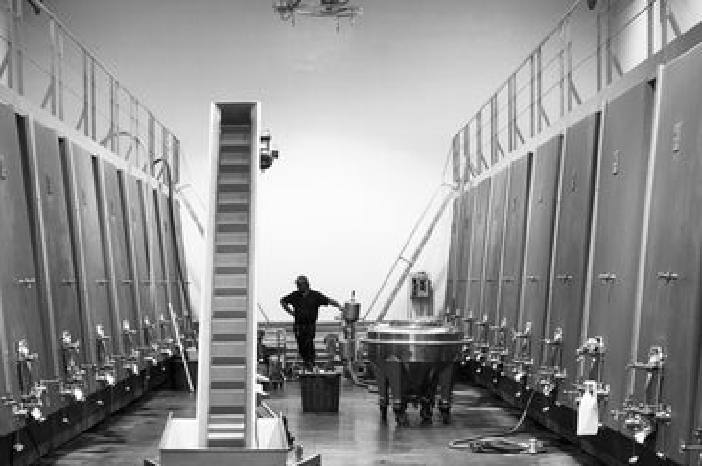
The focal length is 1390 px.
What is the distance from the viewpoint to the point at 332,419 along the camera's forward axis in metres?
16.4

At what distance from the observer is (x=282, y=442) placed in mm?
10761

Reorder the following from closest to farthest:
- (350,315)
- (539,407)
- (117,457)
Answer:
1. (117,457)
2. (539,407)
3. (350,315)

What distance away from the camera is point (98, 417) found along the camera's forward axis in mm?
15741

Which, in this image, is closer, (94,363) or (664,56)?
(664,56)

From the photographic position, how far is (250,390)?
10350 mm

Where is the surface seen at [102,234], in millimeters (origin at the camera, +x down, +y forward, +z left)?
(21, 15589, 2791)

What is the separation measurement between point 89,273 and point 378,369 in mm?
3658

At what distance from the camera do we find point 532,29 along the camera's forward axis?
82.2 ft

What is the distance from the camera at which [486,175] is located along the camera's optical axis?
20.0 meters

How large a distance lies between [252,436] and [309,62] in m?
15.7

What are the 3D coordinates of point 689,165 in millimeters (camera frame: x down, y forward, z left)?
(-401, 8514, -2039)

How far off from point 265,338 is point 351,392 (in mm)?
3066

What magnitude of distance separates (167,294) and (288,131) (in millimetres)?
4437

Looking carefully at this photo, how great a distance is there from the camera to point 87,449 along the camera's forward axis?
1353cm

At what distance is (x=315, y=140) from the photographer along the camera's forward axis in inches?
980

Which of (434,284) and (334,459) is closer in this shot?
(334,459)

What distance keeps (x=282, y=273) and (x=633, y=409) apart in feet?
52.4

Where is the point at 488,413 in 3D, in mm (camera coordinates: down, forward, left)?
(2237, 17246, -1701)

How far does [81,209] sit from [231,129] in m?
2.14

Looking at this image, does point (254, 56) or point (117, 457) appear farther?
point (254, 56)

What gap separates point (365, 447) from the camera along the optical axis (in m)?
13.6

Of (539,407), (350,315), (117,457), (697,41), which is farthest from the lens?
(350,315)
